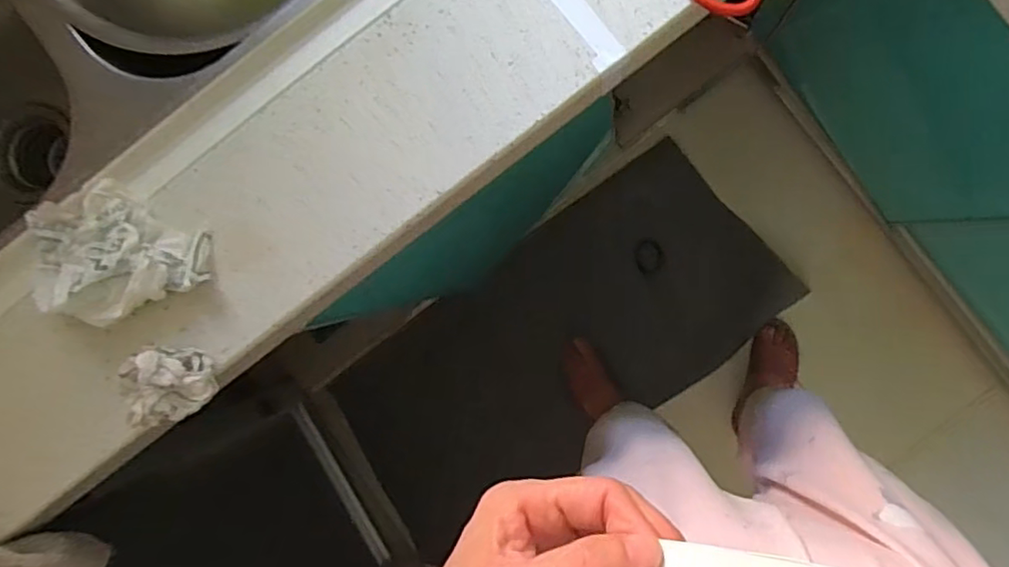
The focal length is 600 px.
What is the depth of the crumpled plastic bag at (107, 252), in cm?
44.2
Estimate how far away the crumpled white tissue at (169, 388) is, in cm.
43.7
